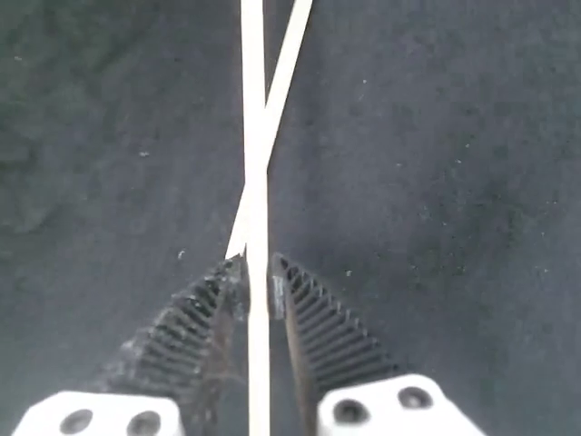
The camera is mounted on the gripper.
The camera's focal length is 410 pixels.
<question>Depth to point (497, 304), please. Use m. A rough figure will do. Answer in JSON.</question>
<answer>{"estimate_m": 0.19}</answer>
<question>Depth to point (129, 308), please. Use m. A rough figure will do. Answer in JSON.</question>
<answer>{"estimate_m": 0.16}</answer>
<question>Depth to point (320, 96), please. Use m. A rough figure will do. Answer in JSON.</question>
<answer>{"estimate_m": 0.16}</answer>
